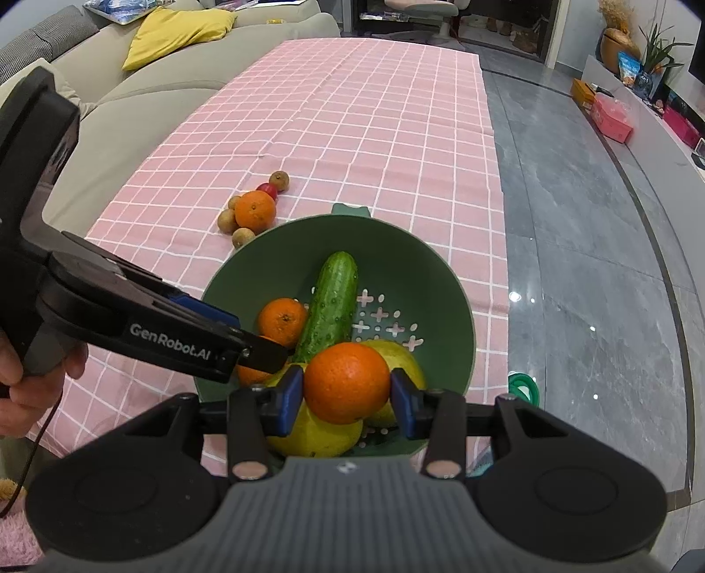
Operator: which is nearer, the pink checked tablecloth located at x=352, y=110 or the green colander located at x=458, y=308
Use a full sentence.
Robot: Checking the pink checked tablecloth located at x=352, y=110 against the green colander located at x=458, y=308, the one with less depth is the green colander.
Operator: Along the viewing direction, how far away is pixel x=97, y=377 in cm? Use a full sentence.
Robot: From where the picture was taken, pixel x=97, y=377 is about 27.7 cm away.
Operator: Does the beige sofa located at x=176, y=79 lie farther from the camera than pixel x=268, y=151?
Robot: Yep.
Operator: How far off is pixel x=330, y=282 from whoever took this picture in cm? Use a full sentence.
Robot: Measured from the camera, pixel x=330, y=282 is 26.0 cm away.
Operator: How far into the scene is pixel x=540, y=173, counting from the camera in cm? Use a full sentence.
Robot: By my estimate, pixel x=540, y=173 is 104.6 cm from the camera.
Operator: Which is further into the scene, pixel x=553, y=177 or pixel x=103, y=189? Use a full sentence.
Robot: Out of pixel x=553, y=177 and pixel x=103, y=189, the one further from the camera is pixel x=553, y=177.
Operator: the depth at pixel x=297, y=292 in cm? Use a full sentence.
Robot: Along the camera's viewing axis, pixel x=297, y=292 is 30.3 cm out.
